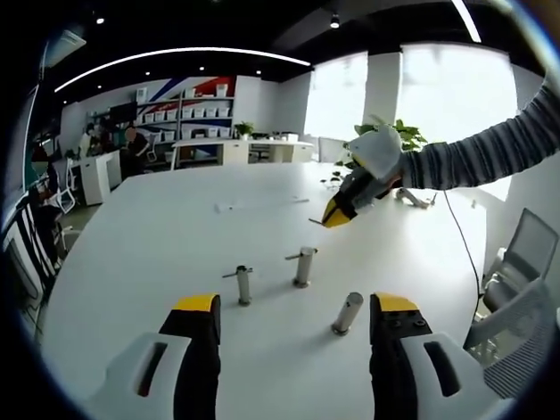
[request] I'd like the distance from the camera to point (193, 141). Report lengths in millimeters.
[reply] Approximately 3125 mm.
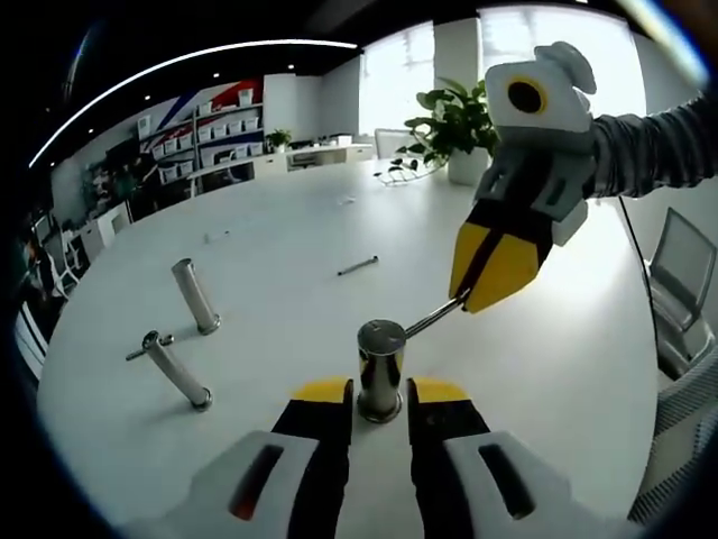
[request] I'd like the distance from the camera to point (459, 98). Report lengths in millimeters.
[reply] Approximately 535 mm.
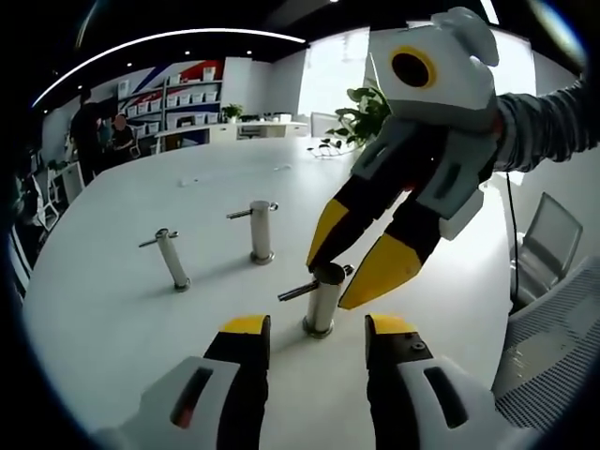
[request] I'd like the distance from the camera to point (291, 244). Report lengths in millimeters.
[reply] Approximately 242 mm.
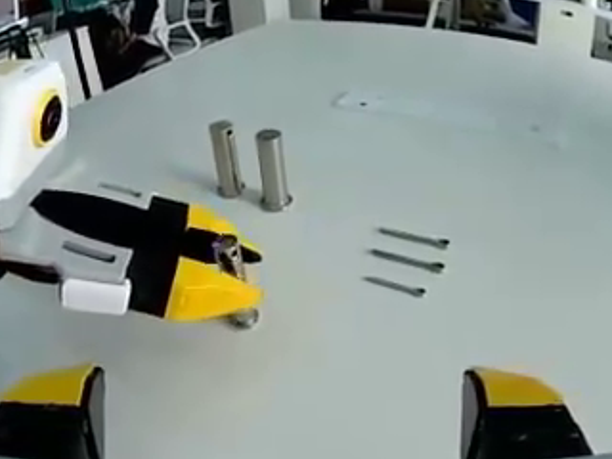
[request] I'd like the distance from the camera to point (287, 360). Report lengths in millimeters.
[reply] Approximately 217 mm.
